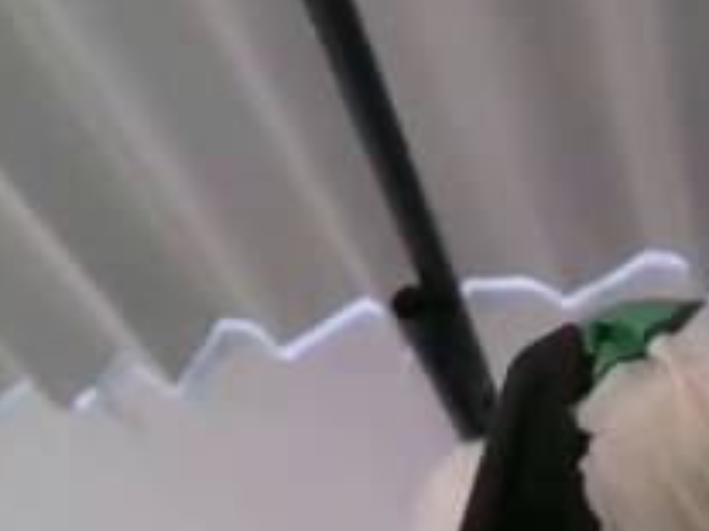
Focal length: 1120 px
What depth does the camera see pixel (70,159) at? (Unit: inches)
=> 55.9 in
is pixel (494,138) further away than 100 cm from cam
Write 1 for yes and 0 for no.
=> 1
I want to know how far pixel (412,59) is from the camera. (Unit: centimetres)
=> 131.5 cm
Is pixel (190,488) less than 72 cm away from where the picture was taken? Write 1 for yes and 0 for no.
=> 0
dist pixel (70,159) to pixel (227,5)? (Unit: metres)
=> 0.304 m
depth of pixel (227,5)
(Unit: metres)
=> 1.257 m
